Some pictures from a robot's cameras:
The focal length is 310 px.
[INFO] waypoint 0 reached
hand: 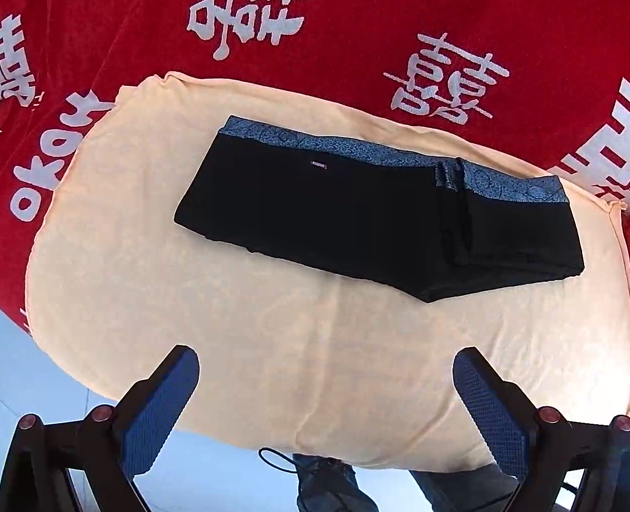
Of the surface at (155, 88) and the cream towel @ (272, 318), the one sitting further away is the surface at (155, 88).
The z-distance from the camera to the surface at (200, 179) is 34.8 cm.
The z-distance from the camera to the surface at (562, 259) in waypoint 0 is 32.5 cm.
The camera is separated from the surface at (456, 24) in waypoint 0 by 30.3 cm.
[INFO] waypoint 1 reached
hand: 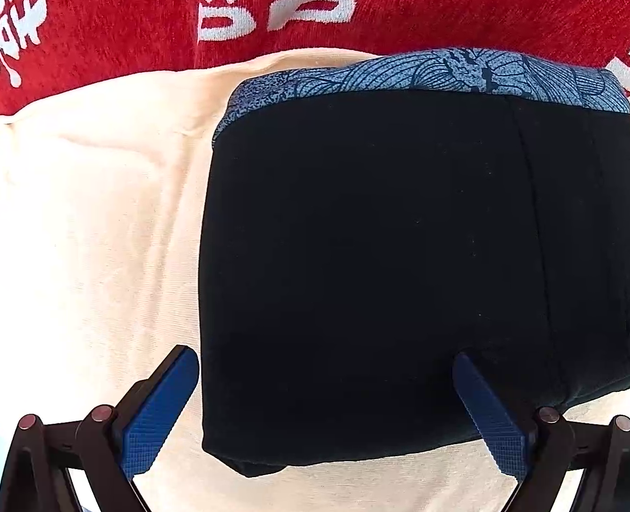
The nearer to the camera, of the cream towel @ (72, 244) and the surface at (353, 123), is the surface at (353, 123).
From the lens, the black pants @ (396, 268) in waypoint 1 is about 11.5 cm away.
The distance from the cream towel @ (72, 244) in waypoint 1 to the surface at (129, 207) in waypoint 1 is 7.6 cm.
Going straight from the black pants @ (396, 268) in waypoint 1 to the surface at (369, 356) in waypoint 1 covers 3.5 cm.
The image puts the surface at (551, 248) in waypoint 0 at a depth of 32.6 cm.
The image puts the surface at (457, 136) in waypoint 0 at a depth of 42.7 cm.
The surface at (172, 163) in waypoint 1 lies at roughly 23.5 cm from the camera.
